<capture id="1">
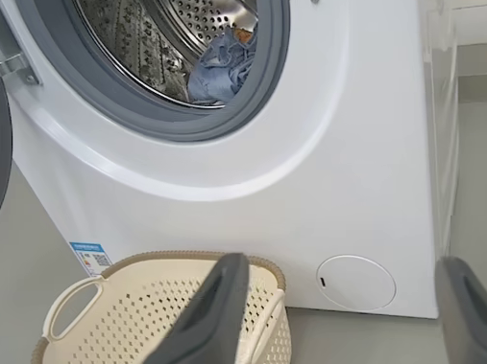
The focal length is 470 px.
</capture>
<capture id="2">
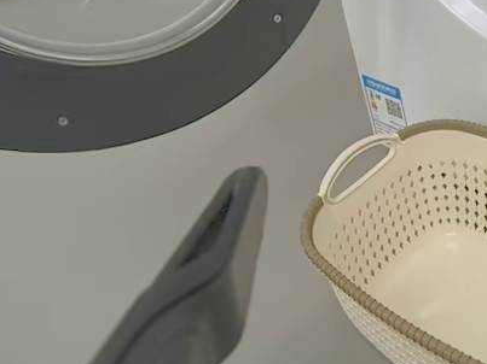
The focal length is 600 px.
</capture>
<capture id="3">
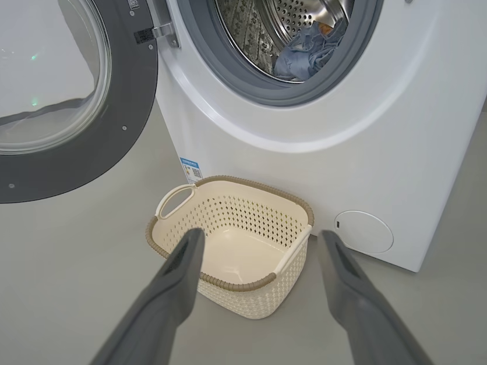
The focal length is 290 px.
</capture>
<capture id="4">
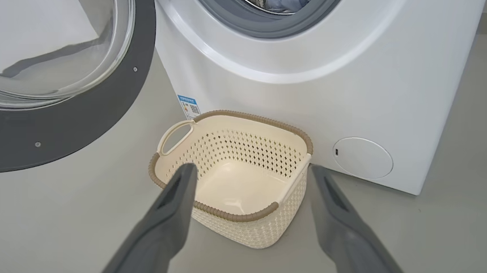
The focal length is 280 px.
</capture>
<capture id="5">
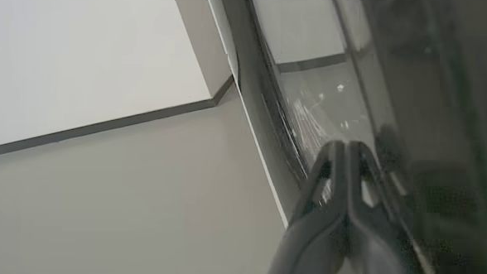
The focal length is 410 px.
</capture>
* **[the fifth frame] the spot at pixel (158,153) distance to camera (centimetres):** 131.8
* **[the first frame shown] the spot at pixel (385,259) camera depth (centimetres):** 54.1
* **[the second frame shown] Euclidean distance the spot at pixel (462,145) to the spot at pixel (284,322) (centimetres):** 25.4
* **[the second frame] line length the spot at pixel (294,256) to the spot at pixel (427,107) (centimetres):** 22.4
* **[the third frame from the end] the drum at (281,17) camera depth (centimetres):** 66.1
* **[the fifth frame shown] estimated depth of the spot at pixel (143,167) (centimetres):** 127.3
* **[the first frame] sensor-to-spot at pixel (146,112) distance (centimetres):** 60.4
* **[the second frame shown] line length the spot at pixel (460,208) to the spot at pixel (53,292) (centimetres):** 49.6
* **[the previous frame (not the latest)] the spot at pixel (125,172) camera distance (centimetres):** 72.7
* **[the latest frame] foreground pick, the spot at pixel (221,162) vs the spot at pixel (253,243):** spot at pixel (253,243)
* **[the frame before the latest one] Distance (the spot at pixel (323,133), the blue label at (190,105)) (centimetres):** 34.8
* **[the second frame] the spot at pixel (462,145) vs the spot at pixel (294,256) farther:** spot at pixel (294,256)
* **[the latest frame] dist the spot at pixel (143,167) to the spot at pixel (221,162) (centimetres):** 25.1
